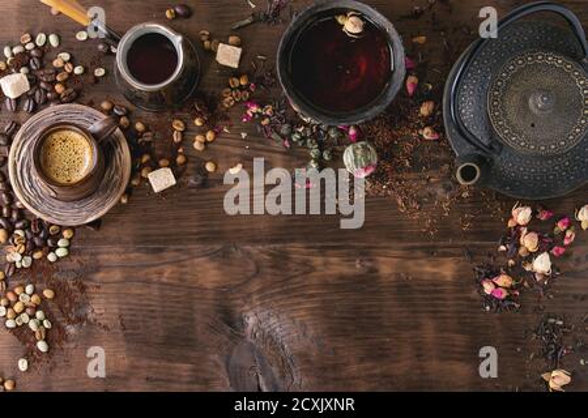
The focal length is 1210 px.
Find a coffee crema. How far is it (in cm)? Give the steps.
Position in the image: (65, 157)
Edge pixels: (63, 128), (69, 183)
Size in pixels = √((69 - 63)² + (183 - 128)²) = 55 px
True size ≈ 5.0 cm
Depth = focal length × true size / size in pixels = 1210 × 5.0 / 55 = 110.0 cm
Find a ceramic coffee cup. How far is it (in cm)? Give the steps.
Position in the image: (72, 158)
Edge pixels: (46, 188), (111, 116)
Size in pixels = √((111 - 46)² + (188 - 116)²) = 97 px
True size ≈ 8.7 cm
Depth = focal length × true size / size in pixels = 1210 × 8.7 / 97 = 108.5 cm
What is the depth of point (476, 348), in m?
1.109
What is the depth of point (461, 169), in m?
1.031
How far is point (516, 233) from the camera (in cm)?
110.6
